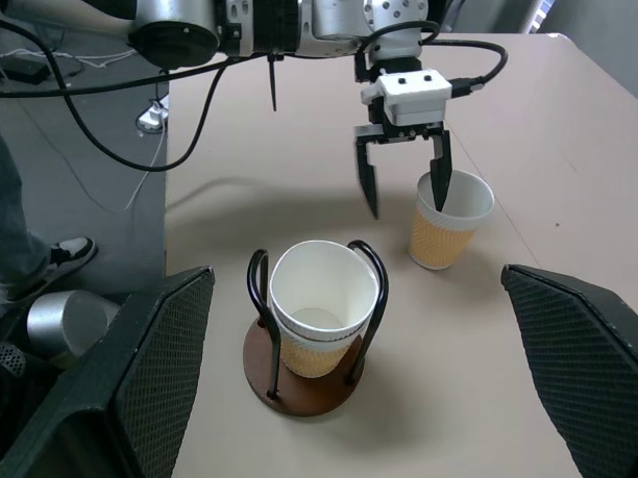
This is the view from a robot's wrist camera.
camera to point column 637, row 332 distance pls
~6.8 cm
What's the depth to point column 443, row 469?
~31.4 cm
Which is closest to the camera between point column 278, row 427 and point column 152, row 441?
point column 152, row 441
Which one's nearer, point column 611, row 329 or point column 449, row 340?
point column 611, row 329
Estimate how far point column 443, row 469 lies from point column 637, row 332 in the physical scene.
~29.7 cm
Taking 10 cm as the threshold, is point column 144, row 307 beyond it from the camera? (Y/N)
N
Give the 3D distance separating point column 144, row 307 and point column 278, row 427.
~28.0 cm
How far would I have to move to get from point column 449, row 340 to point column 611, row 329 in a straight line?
~33.3 cm
